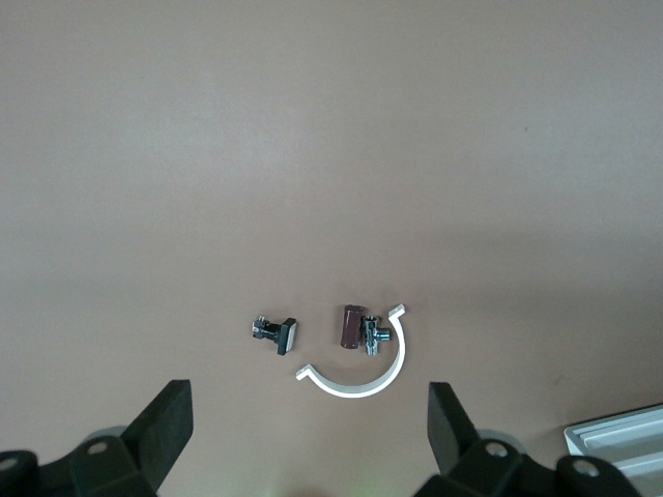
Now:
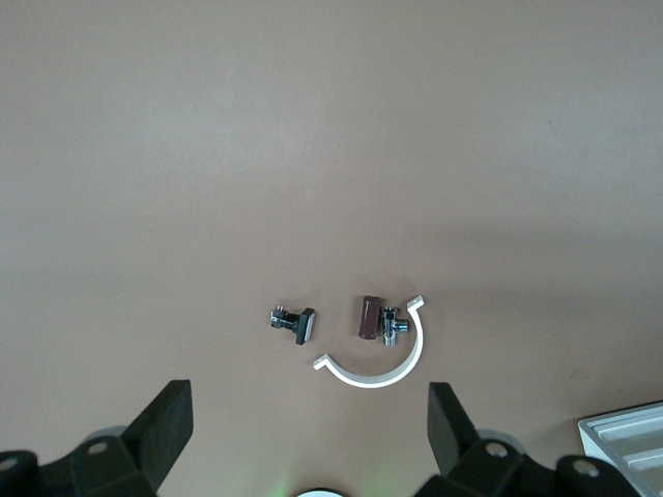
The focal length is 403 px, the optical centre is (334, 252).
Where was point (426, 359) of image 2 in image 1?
[408, 368]
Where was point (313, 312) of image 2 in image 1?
[294, 322]
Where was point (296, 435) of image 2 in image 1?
[281, 446]
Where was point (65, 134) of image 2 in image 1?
[45, 147]
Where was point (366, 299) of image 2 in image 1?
[347, 309]
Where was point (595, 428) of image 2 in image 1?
[581, 435]
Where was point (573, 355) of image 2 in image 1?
[557, 362]
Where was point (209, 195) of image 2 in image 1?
[189, 206]
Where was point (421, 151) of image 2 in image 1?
[398, 160]
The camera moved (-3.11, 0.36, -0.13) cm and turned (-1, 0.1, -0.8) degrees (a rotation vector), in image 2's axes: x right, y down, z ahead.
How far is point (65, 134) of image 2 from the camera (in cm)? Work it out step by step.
In image 1: (45, 147)
Lens distortion: small
Without the rotation = (45, 147) rotated by (1, -0.1, 0.8) degrees = (44, 135)
Shift in x = 44 − 65 = -21 px
Pixels from centre = 44 − 334 = -290 px
Depth = (focal length × move right − pixels from centre × move ahead) ÷ shift = (403 × (-3.11) − (-290) × (-0.13)) ÷ (-21) = (-1253.33 − 37.7) ÷ (-21) = -1291.03 ÷ (-21) = 61.5 cm
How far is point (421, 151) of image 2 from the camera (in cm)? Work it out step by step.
In image 1: (398, 160)
Lens distortion: small
Without the rotation = (398, 160) rotated by (1, -0.1, 0.8) degrees = (399, 153)
Shift in x = 399 − 421 = -22 px
Pixels from centre = 399 − 334 = 65 px
Depth = (focal length × move right − pixels from centre × move ahead) ÷ shift = (403 × (-3.11) − 65 × (-0.13)) ÷ (-22) = (-1253.33 − (-8.45)) ÷ (-22) = -1244.88 ÷ (-22) = 56.6 cm
